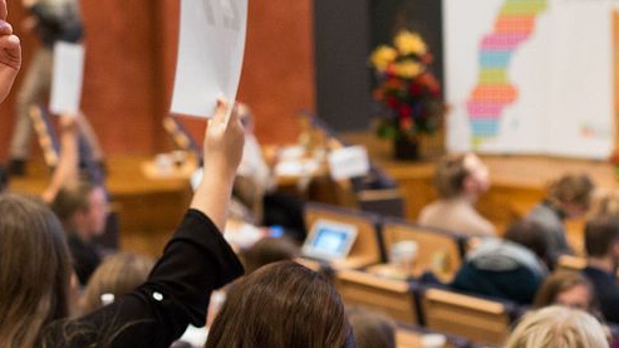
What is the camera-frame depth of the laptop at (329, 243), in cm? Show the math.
Opposite edges: (307, 235), (353, 245)
Physical span parallel to the image plane ≈ 24.1 cm
Span in pixels = √((353 − 307)² + (245 − 235)²) = 47 px
Focal length ≈ 2280 px
Distance = focal length × physical span ÷ span in pixels = 2280 × 24.1 ÷ 47 = 1169.1 cm
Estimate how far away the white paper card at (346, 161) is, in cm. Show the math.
Opposite edges: (327, 163), (370, 163)
Physical span parallel to the image plane ≈ 25.3 cm
Span in pixels = 370 − 327 = 43 px
Distance = focal length × physical span ÷ span in pixels = 2280 × 25.3 ÷ 43 = 1341.5 cm
